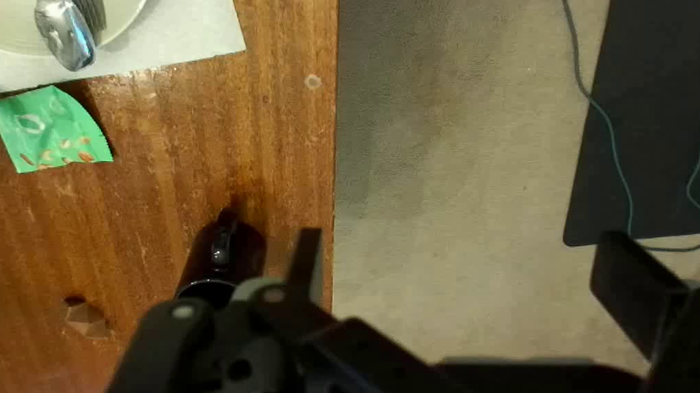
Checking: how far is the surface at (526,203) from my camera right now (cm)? 153.6 cm or so.
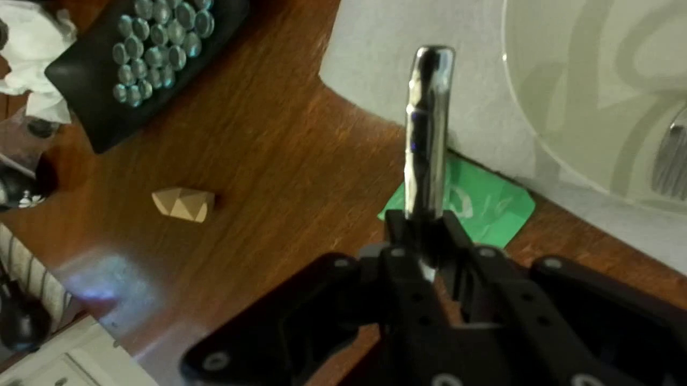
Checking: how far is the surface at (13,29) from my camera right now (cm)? 41.3 cm or so.
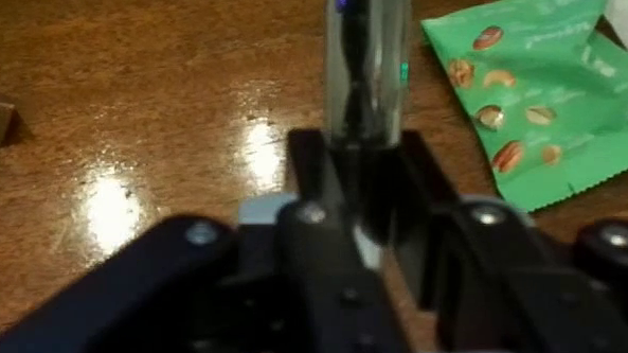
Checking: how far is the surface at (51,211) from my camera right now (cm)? 31.9 cm or so.
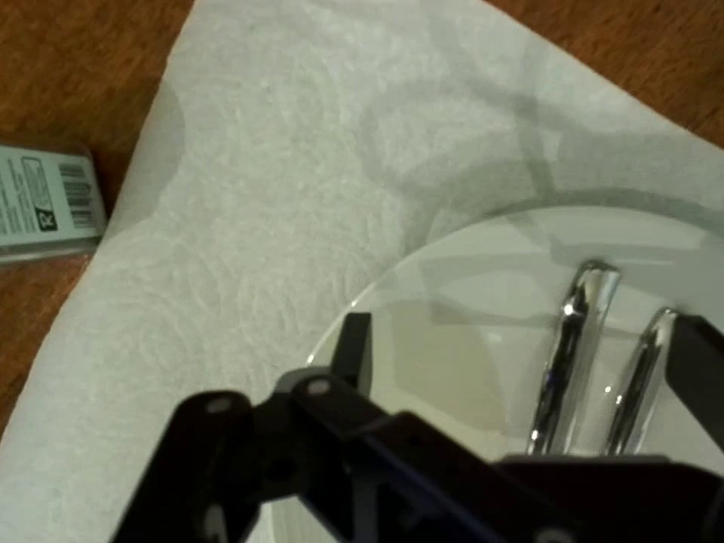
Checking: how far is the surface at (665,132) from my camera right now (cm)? 19.8 cm or so.
